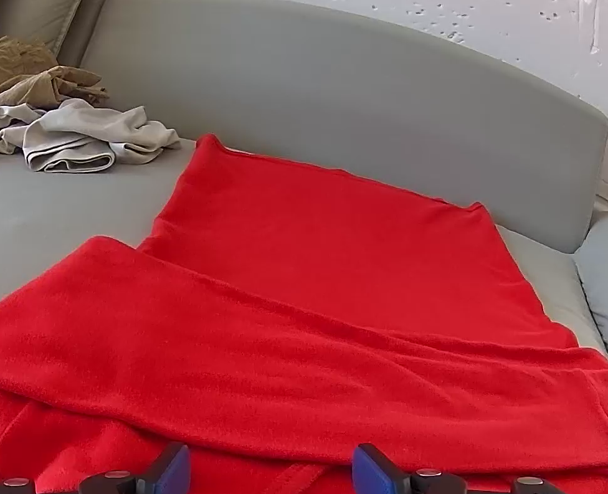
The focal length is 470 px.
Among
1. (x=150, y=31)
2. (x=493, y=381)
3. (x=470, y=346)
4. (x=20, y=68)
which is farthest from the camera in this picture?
(x=150, y=31)

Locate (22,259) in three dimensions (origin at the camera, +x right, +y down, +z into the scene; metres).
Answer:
(-0.191, 0.000, 0.276)

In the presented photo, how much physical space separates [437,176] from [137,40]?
0.529 m

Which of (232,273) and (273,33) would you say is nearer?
(232,273)

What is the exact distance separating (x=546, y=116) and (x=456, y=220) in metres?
0.258

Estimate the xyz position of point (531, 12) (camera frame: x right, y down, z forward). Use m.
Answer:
(0.389, -0.427, 0.660)

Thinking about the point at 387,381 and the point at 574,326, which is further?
the point at 574,326

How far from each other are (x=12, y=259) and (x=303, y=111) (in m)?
0.479

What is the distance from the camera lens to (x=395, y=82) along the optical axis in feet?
2.109

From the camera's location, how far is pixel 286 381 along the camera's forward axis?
207 millimetres

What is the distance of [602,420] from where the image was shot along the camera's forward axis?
0.765 feet

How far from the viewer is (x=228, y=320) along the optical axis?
0.781 feet

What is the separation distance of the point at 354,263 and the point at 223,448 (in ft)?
0.826

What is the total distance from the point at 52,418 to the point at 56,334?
4.7 centimetres

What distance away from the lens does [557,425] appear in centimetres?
22.3

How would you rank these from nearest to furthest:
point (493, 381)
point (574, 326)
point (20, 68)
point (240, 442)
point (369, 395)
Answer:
point (240, 442), point (369, 395), point (493, 381), point (574, 326), point (20, 68)

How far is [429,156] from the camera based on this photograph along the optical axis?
2.093 feet

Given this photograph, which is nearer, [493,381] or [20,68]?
[493,381]

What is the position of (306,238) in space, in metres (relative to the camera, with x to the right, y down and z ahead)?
(0.002, -0.008, 0.420)

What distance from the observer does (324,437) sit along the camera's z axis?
0.179 metres

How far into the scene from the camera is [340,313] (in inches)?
12.32

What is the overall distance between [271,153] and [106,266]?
1.485 ft

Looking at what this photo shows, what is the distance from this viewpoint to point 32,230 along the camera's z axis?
31.9 cm
